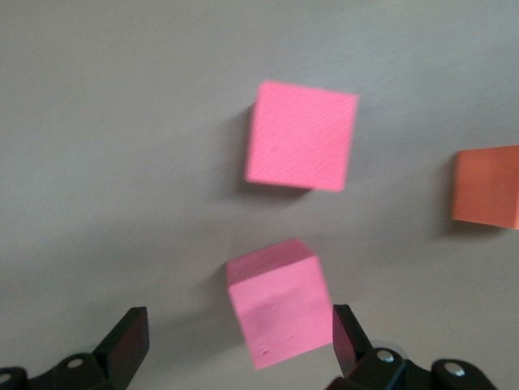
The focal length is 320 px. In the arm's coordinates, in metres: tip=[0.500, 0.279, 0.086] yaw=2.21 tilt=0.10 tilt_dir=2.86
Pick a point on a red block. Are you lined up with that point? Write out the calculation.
Red block: pixel (279, 313)
Going straight down, the gripper lands at: (239, 290)
Error right in the image ≈ 0.025 m
Error up in the image ≈ -0.015 m
Image right, in the arm's axes = (cos(yaw), sin(yaw)) = (cos(2.21), sin(2.21)) = (-0.597, 0.803)
Image up, in the arm's axes = (-sin(yaw), cos(yaw)) = (-0.803, -0.597)
Move = error right × image right + error up × image up = 0.025 × (-0.597, 0.803) + (-0.015) × (-0.803, -0.597) = (-0.003, 0.029) m
Goal = tip + move = (0.500, 0.279) + (-0.003, 0.029) = (0.497, 0.308) m
Distance to move = √((-0.003)² + 0.029²) = 0.029 m
Lined up (within 0.02 m)? 0.029 ≥ 0.02, so no
